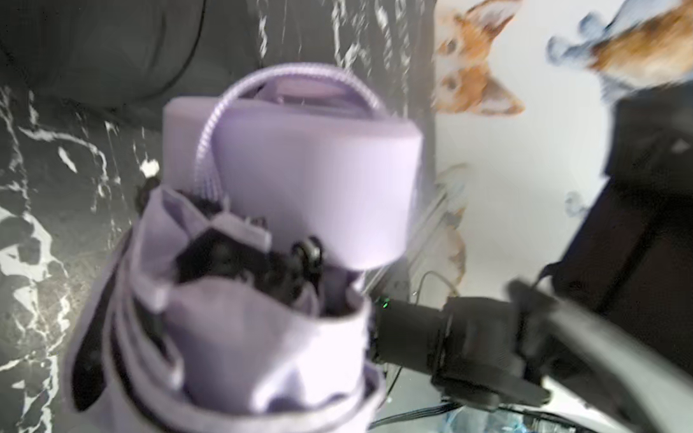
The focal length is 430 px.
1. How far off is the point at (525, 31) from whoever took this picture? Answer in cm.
It's about 60.8cm away.
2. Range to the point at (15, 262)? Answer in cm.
It's roughly 13.9cm from the lens.
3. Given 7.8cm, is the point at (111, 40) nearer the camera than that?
nope
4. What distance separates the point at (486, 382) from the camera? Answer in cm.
Roughly 39.4cm.
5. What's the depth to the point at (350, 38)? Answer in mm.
376mm or so.
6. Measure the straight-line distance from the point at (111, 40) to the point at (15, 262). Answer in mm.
About 89mm.
